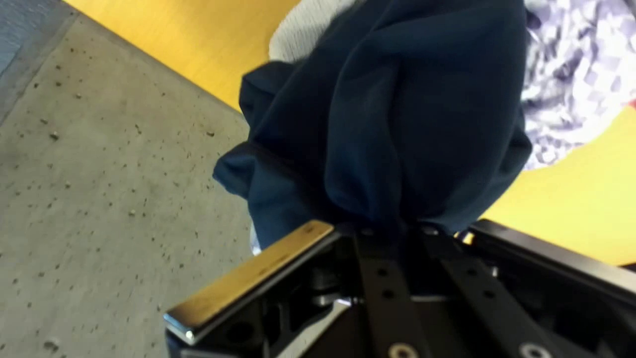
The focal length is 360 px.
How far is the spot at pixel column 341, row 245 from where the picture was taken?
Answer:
about 123 mm
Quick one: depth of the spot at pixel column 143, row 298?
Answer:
about 334 mm
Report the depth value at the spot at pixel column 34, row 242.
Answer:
about 292 mm
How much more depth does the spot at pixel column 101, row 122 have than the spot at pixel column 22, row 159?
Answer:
about 61 mm
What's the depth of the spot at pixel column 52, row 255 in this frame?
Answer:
about 297 mm
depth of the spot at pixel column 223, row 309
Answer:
about 87 mm
